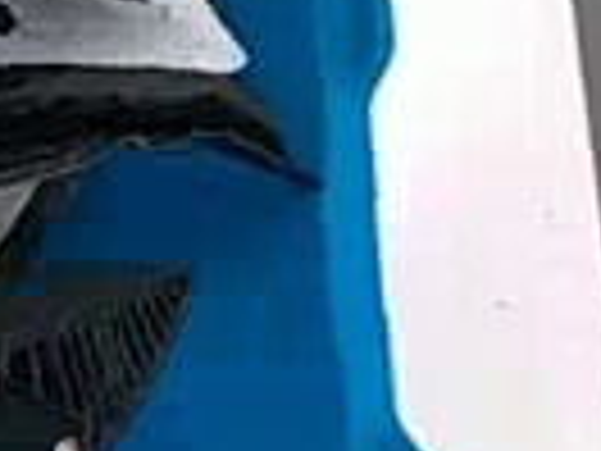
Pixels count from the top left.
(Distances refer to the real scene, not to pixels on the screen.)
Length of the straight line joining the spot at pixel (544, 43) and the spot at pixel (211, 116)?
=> Close to 9.0 inches.
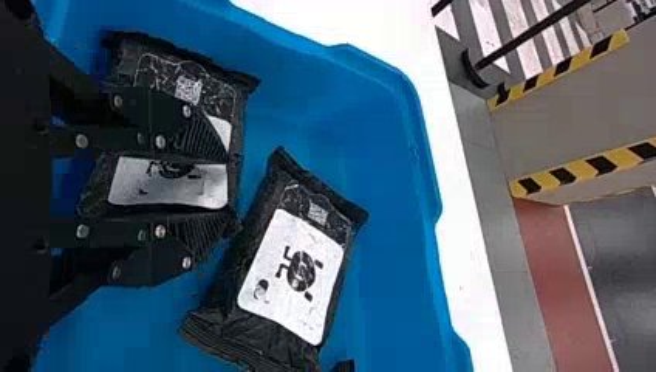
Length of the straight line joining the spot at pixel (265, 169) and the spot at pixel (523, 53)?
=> Close to 149.1 inches.
